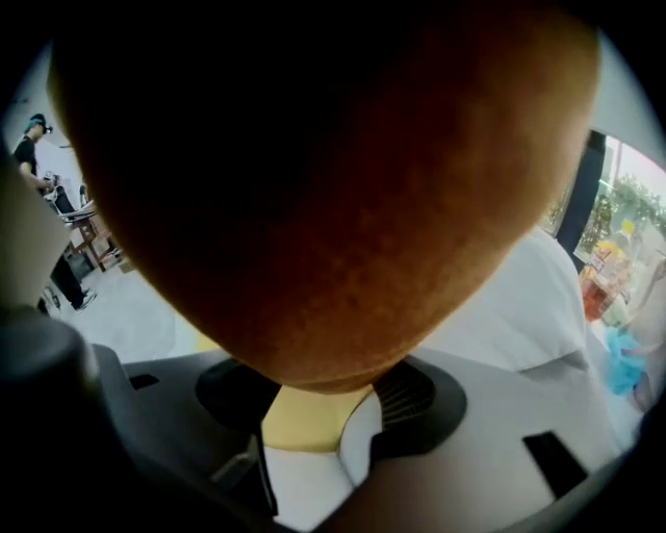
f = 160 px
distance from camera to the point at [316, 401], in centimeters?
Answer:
20.3 cm
